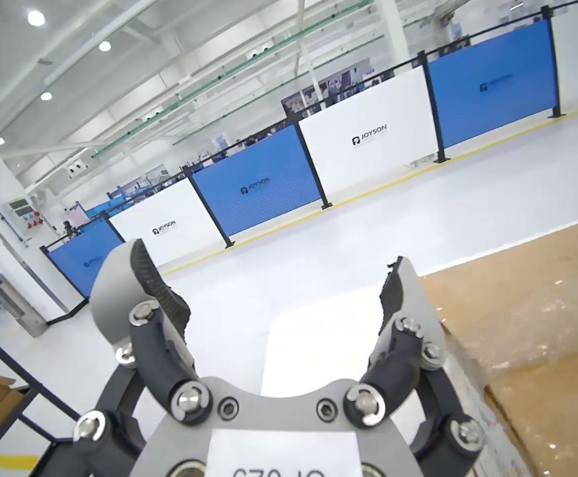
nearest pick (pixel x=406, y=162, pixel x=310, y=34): pixel x=406, y=162
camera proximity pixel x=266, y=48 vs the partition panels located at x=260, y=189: partition panels located at x=260, y=189
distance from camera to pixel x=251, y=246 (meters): 2.97
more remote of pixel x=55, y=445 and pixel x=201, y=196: pixel x=201, y=196
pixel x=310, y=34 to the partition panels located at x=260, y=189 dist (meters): 7.34
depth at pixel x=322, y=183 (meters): 3.02
